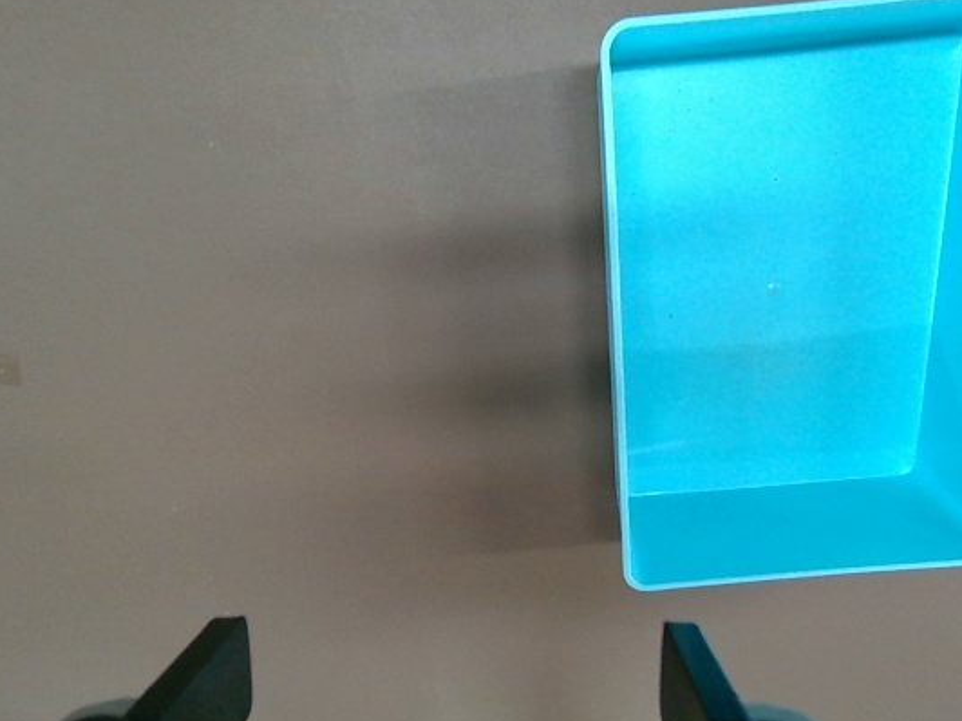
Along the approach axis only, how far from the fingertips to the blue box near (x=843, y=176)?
29.8 cm
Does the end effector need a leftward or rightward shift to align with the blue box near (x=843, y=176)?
right
